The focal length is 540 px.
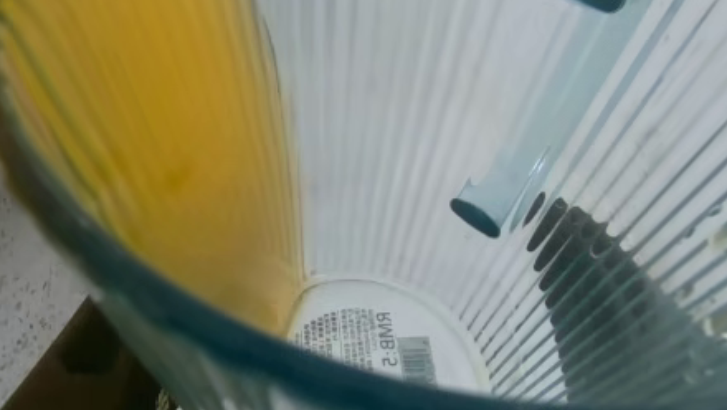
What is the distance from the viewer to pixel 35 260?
0.659ft

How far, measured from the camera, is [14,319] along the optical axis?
7.56 inches

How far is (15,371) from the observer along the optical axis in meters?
0.196

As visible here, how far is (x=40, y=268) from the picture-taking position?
20.5cm
